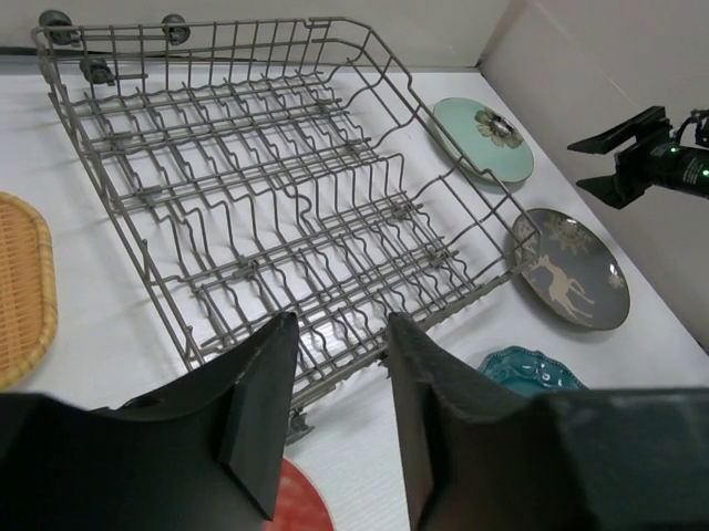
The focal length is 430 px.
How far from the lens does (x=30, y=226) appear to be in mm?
391

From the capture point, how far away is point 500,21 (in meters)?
0.86

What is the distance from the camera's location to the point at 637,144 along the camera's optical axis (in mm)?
585

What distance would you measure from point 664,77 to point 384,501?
760 mm

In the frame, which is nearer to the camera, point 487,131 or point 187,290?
point 187,290

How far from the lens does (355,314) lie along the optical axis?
1.590ft

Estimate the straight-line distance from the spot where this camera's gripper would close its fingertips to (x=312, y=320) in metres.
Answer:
0.32

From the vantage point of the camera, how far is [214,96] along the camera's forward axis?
1.900ft

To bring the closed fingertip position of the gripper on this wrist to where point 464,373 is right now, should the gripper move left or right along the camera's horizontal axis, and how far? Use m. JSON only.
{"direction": "right", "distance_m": 0.028}

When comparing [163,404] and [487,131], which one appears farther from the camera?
[487,131]

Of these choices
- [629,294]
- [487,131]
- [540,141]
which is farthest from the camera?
[540,141]

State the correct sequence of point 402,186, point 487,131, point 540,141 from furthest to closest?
point 540,141 → point 487,131 → point 402,186

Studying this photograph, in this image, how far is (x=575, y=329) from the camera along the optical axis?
605 millimetres

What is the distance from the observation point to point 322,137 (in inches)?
24.29

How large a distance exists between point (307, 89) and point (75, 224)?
0.39 m

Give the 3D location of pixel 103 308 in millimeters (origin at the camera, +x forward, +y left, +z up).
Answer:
(395, 233, -34)

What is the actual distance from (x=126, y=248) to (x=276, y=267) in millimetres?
150

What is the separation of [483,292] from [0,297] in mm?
474

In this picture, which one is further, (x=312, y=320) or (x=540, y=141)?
(x=540, y=141)

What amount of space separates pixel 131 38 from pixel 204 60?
0.14 m

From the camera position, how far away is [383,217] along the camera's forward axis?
577mm

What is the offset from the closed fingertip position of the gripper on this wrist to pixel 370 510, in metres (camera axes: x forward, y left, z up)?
(0.239, -0.018, -0.200)

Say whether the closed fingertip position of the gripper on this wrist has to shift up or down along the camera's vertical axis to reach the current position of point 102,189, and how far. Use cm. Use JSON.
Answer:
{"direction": "up", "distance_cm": 9.9}

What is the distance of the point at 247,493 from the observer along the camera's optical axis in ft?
0.27

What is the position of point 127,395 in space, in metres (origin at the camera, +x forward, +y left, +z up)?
(0.366, 0.196, -0.106)

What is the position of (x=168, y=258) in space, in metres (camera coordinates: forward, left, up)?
(0.441, 0.193, 0.014)

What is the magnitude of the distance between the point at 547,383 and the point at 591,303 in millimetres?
190
